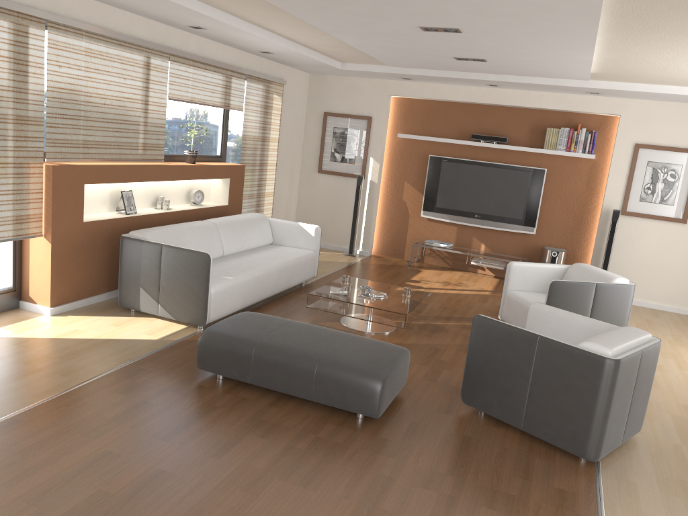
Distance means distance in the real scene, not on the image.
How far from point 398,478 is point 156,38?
14.8 feet

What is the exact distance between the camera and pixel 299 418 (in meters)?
3.55

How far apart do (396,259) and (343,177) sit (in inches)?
56.3

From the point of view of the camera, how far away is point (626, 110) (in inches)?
287

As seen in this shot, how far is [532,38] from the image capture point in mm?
4315

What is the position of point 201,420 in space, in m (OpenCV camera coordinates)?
(-0.81, 0.93, 3.39)

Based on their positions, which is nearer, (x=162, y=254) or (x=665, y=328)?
(x=162, y=254)

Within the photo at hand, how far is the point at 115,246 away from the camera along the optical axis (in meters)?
5.38

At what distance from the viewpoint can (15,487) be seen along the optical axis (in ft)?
8.60

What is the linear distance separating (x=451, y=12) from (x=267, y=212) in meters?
4.80

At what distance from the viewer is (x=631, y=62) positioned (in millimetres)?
5260

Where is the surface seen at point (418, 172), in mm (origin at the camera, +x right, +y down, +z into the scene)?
(1077, -1231, 8564)

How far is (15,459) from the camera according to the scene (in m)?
2.82

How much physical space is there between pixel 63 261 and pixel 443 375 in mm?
3166

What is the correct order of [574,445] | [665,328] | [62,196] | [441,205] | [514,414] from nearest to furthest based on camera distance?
1. [574,445]
2. [514,414]
3. [62,196]
4. [665,328]
5. [441,205]

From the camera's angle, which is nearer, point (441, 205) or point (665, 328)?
point (665, 328)

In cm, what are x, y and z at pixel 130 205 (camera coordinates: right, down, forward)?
(-201, -50, 561)

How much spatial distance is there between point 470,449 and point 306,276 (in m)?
3.42

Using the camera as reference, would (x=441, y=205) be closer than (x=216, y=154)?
No

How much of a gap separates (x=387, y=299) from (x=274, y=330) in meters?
1.56

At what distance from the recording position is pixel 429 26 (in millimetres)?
4305

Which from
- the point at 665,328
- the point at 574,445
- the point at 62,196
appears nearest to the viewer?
the point at 574,445

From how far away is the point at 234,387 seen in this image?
3869mm
